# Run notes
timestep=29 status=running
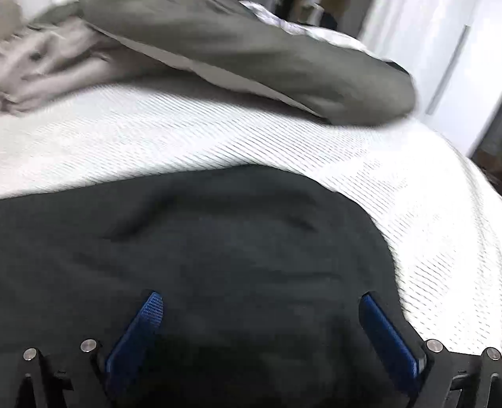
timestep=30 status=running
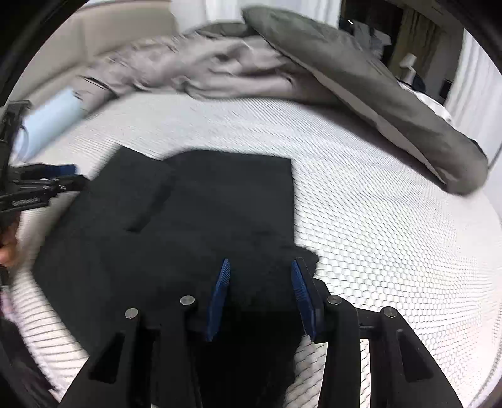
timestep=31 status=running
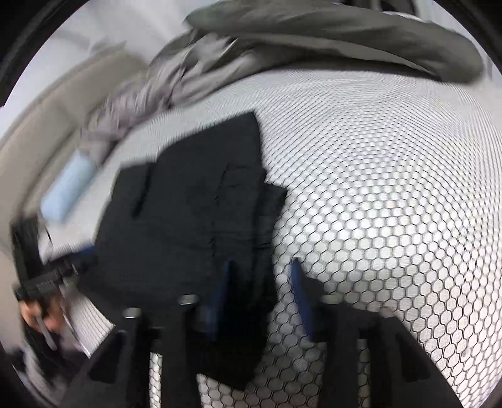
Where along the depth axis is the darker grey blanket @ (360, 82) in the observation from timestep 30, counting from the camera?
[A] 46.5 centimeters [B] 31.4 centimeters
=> B
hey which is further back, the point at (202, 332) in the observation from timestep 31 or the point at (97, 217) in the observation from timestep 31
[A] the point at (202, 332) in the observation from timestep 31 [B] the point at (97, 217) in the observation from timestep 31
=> B
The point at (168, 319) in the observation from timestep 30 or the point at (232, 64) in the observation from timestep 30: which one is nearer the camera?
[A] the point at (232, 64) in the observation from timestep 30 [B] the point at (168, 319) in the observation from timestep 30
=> B
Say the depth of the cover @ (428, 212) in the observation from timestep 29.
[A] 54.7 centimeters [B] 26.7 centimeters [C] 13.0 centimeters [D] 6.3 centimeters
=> B
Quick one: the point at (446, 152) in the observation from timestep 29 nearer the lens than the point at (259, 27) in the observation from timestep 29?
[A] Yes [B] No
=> B
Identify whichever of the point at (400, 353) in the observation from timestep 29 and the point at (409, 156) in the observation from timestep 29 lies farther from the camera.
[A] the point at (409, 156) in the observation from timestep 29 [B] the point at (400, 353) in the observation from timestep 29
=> A
